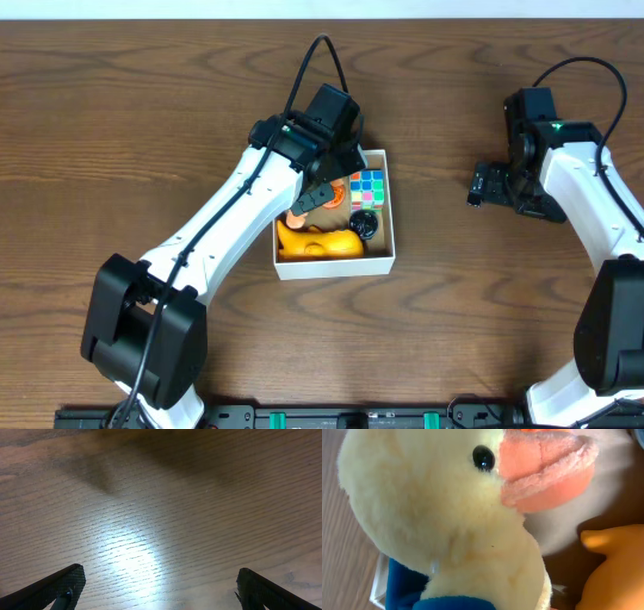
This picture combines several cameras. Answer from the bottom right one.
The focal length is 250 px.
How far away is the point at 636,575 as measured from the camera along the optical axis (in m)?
0.128

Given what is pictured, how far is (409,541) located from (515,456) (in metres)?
0.043

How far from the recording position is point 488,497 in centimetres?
7.9

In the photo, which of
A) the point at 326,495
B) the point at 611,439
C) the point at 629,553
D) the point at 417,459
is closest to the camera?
the point at 417,459

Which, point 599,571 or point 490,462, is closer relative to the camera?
point 490,462

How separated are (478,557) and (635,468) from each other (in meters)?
0.134

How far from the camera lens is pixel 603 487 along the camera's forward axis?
6.62 inches

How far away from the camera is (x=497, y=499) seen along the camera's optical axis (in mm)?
81

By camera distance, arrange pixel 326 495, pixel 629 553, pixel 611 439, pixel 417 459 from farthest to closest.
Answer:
pixel 326 495
pixel 611 439
pixel 629 553
pixel 417 459

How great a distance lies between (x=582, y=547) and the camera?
18.6 cm

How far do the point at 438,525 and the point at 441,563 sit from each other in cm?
1.2

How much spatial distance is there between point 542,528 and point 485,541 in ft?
0.394

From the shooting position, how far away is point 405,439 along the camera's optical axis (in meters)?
0.075

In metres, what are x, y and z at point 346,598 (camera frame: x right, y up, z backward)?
(-0.165, -0.095, -0.293)

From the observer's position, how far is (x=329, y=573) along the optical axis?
28.8 centimetres

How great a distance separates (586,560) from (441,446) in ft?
0.506

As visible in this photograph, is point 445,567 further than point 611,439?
No

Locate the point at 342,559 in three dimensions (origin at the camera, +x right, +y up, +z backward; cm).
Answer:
(-15.8, -4.5, -27.4)

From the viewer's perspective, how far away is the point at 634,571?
0.129 m

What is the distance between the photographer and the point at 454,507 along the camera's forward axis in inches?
3.00

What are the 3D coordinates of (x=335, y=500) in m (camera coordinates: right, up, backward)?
(-0.149, 0.019, -0.249)

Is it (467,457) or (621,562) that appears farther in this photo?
(621,562)
